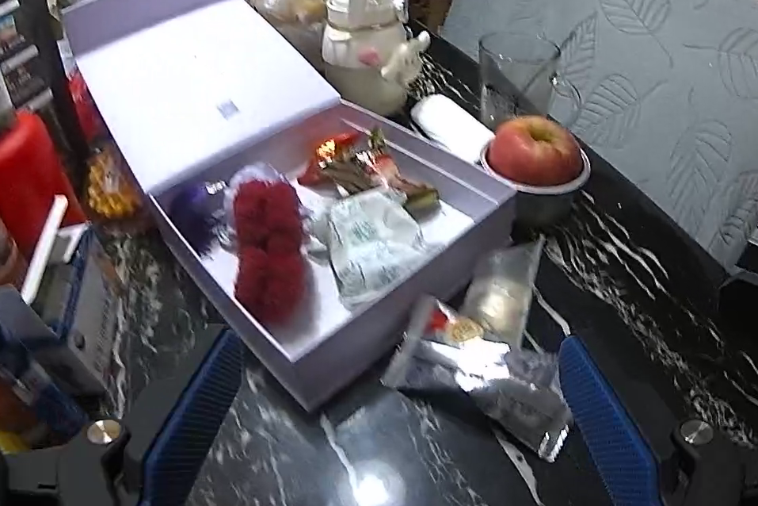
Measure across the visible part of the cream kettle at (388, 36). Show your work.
True span ~ 11.8 cm
Edge pixels: (327, 7), (423, 53)
Span in the image = sqrt((423 - 327)**2 + (53 - 7)**2) = 106 px
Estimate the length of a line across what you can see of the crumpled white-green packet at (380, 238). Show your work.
True span ~ 7.0 cm
Edge pixels: (330, 262), (417, 222)
Span in the image = sqrt((417 - 330)**2 + (262 - 222)**2) = 96 px
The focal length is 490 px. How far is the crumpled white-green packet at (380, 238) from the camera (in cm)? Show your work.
Depth = focal length * true span / span in the image = 490 * 7.0 / 96 = 35.7 cm
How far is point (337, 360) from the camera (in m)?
0.289
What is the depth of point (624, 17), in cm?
56.9
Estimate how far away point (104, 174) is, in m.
0.425
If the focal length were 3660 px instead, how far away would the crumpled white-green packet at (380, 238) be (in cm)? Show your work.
Depth = focal length * true span / span in the image = 3660 * 7.0 / 96 = 266.9 cm
